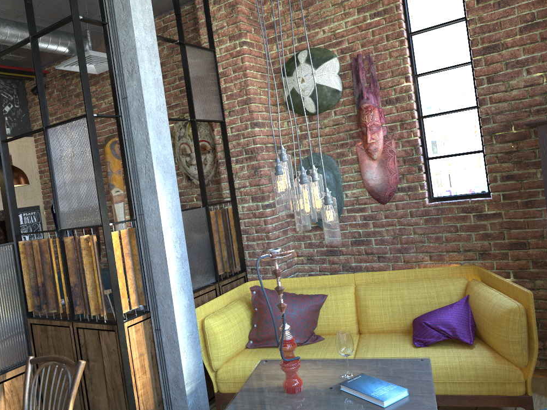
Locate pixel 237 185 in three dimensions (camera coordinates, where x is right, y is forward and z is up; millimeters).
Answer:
(-303, 3958, 158)

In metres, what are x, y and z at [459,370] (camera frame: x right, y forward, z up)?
(1.05, 2.83, -0.93)

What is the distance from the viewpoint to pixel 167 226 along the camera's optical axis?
2.91 m

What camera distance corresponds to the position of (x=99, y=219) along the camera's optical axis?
2.79 metres

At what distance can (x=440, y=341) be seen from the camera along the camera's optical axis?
10.4ft

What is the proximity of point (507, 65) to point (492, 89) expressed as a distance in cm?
17

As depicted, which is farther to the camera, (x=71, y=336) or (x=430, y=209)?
(x=430, y=209)

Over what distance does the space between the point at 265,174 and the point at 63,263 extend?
1.67 m

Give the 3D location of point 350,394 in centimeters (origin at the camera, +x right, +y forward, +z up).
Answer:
(36, 230, -88)

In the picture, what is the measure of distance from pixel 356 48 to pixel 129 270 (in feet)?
7.70

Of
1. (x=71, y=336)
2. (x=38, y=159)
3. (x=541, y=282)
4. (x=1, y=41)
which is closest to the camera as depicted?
(x=71, y=336)

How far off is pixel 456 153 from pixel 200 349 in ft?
7.36

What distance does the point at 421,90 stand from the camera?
11.9 ft

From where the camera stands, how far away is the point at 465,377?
2.82m

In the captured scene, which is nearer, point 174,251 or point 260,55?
point 174,251

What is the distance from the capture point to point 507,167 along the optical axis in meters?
3.32

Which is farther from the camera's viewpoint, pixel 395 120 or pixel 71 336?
pixel 395 120

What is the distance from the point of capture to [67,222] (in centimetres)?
295

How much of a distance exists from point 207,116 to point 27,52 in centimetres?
269

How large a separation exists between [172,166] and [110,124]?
8.22 feet

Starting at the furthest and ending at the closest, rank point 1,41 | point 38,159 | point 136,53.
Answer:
point 38,159, point 1,41, point 136,53

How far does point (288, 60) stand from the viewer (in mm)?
3902

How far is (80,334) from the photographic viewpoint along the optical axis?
2990 mm
